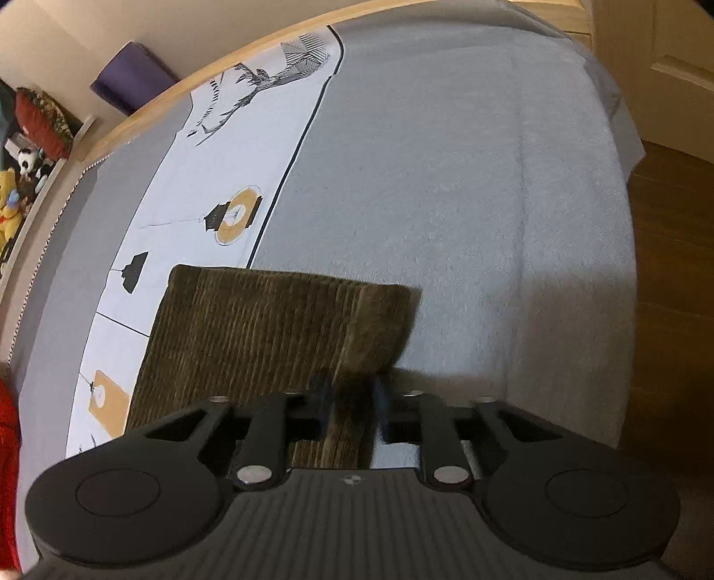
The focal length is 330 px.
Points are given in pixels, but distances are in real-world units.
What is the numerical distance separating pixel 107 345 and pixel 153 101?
0.548 m

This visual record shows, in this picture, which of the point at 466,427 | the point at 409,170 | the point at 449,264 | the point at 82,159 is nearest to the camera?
the point at 466,427

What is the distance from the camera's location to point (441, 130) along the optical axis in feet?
0.677

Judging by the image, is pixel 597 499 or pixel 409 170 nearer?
pixel 597 499

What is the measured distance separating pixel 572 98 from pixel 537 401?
0.669ft

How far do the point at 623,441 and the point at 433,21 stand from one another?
1.183 feet

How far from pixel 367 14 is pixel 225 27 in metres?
0.738

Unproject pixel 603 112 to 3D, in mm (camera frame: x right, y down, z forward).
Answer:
(173, -129, 155)

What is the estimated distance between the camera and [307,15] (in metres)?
0.615

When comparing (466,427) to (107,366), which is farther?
(107,366)

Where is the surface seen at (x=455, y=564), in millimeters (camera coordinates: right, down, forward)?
(15, 38, 35)

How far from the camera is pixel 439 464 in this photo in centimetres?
6.1

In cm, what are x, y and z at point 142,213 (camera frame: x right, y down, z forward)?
(-29.9, -12.2, 40.4)

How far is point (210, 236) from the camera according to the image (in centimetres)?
29.0

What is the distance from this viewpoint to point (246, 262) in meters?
0.251

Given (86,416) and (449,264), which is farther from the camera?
(86,416)

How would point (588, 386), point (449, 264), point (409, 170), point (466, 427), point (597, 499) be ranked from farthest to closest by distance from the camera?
point (409, 170), point (449, 264), point (588, 386), point (466, 427), point (597, 499)

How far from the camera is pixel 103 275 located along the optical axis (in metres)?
0.411

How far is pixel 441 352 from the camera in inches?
6.29

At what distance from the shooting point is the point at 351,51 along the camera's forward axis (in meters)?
0.290

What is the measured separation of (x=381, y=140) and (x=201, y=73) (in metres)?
0.420

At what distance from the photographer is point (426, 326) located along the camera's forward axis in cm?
16.8

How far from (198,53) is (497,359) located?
1.155 meters
